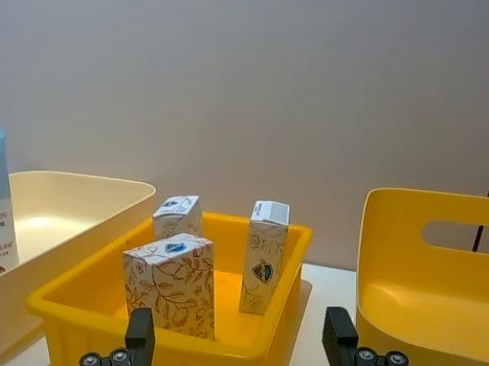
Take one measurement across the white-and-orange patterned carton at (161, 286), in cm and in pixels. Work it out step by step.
True size ≈ 6.8 cm
Opposite edges: (126, 287), (213, 286)
Size in the image = √((213 - 126)² + (287 - 286)²) = 87 px
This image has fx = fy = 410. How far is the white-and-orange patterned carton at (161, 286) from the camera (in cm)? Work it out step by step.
Distance = focal length × true size / size in the image = 410 × 6.8 / 87 = 32.0 cm
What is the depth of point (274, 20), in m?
0.45
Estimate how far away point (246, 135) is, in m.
0.51
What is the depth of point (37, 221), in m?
0.63
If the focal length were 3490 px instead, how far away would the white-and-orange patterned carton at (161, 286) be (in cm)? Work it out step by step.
Distance = focal length × true size / size in the image = 3490 × 6.8 / 87 = 272.8 cm
